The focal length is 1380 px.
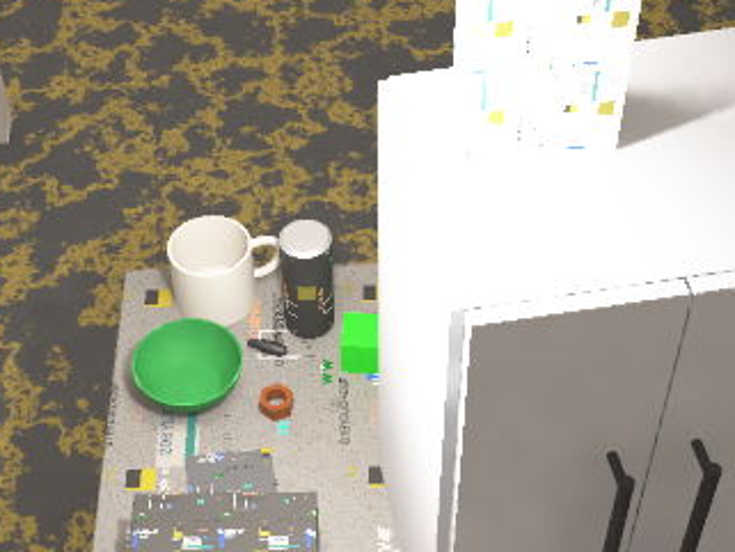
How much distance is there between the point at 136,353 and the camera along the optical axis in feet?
4.580

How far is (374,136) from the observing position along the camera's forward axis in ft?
9.350

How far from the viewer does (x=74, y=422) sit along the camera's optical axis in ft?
7.742

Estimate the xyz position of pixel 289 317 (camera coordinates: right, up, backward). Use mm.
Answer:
(-82, -43, -1445)

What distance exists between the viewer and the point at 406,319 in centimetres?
104.7

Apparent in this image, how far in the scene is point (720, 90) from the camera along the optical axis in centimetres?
100.0

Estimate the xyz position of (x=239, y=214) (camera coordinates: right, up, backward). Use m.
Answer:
(-0.252, 0.121, -2.702)

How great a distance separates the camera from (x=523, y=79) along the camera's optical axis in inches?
35.55

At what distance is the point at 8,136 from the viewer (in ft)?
9.349

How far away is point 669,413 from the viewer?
0.962 meters

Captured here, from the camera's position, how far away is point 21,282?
2.582m
